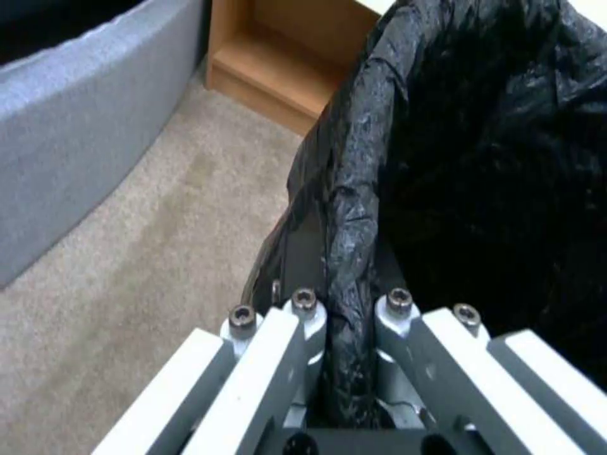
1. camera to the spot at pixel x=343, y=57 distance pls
97.0 cm.
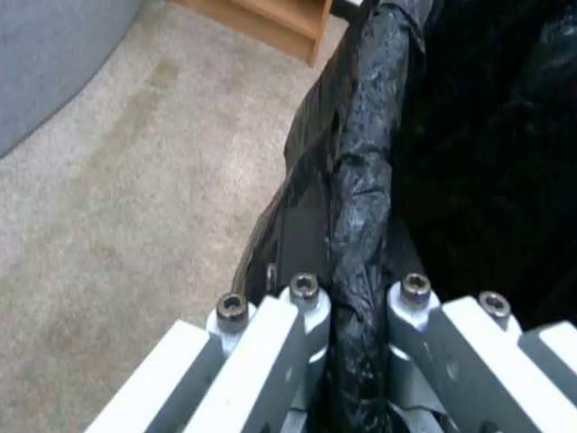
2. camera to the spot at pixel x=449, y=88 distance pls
17.6 cm.
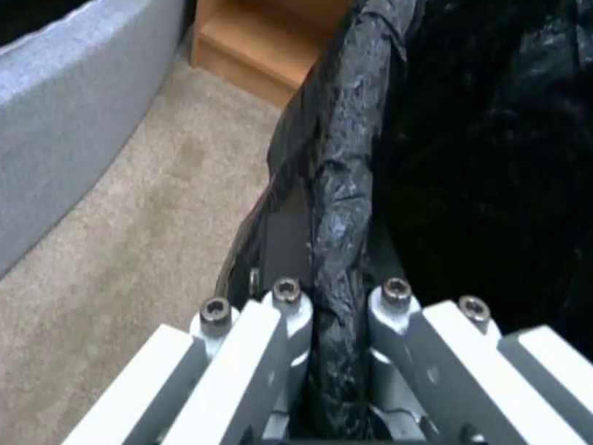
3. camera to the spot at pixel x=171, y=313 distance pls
46.3 cm.
